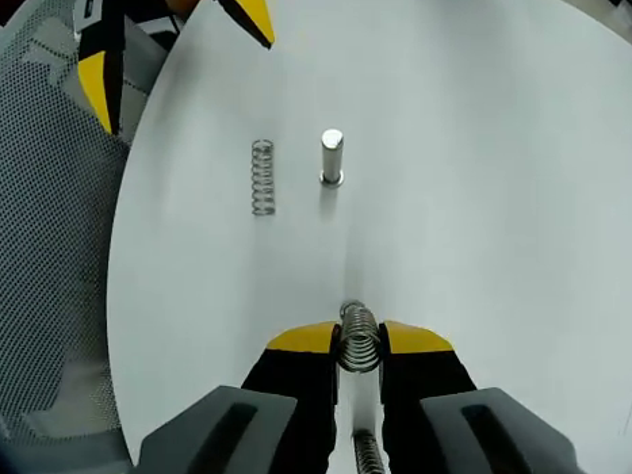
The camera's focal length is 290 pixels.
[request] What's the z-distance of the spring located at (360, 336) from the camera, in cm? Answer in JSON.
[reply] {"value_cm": 11.0}
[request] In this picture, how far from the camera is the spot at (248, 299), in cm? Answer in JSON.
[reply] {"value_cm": 18.3}
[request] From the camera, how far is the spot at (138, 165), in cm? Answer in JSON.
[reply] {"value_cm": 20.6}
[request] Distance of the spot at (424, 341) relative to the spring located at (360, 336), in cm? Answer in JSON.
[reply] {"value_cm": 2.9}
